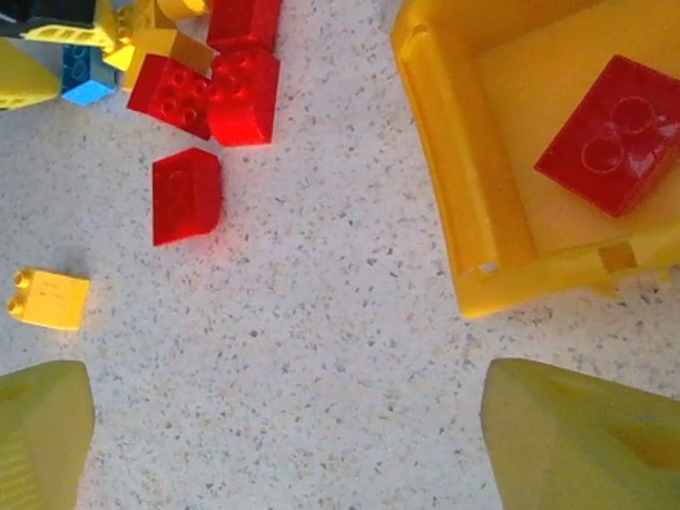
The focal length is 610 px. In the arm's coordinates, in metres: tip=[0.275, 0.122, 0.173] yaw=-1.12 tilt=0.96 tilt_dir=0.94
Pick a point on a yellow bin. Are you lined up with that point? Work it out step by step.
Yellow bin: pixel (460, 99)
Going straight down, the gripper lands at: (535, 384)
Error right in the picture: about -0.002 m
Error up in the picture: about 0.099 m
Picture right, in the arm's axes = (cos(yaw), sin(yaw)) = (cos(-1.12), sin(-1.12)) = (0.436, -0.900)
Picture up, in the arm's axes = (-sin(yaw), cos(yaw)) = (0.900, 0.436)
Move = error right * picture right + error up * picture up = -0.002 * (0.436, -0.900) + 0.099 * (0.900, 0.436) = (0.088, 0.045) m
Goal = tip + move = (0.275, 0.122) + (0.088, 0.045) = (0.363, 0.167) m
Length of the move = sqrt(0.088^2 + 0.045^2) = 0.099 m
Lined up (within 0.02 m)? 0.099 >= 0.02, so no
